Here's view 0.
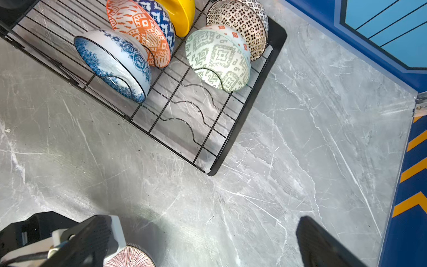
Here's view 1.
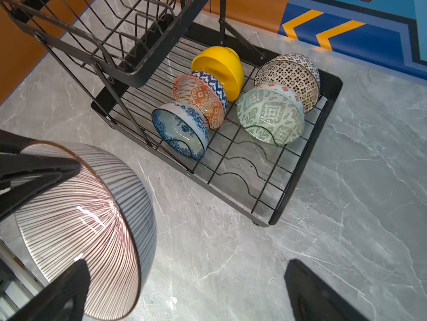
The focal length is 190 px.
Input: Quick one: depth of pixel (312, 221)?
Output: around 369 millimetres
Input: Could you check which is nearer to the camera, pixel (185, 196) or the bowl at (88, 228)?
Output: the bowl at (88, 228)
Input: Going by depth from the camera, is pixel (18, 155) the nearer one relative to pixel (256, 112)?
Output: yes
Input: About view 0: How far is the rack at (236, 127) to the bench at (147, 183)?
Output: around 180 millimetres
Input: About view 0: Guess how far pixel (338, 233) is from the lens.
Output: around 396 millimetres
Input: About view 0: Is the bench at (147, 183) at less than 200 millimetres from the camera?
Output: no
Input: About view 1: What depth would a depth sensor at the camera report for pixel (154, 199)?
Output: around 382 millimetres
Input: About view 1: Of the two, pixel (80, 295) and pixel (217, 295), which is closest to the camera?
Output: pixel (80, 295)
